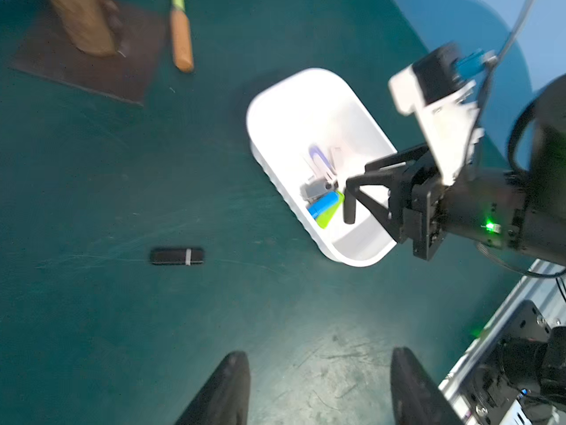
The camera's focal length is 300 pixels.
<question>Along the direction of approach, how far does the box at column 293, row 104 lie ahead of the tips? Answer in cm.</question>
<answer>37.7 centimetres more.</answer>
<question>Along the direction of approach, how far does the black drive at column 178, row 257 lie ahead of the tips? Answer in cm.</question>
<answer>20.2 centimetres more.</answer>
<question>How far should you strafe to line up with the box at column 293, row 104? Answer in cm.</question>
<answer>4.6 centimetres to the left, roughly.</answer>
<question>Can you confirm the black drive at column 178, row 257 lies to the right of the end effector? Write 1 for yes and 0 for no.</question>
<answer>0</answer>
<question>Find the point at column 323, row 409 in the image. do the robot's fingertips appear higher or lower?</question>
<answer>In the image, the robot's fingertips appear higher than the point at column 323, row 409.</answer>
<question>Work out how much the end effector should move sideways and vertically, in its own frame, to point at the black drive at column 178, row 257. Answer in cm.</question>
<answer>You'd move 16.8 centimetres to the left and 14.8 centimetres down.</answer>
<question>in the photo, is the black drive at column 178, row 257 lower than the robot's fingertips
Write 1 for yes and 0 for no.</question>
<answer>0.</answer>
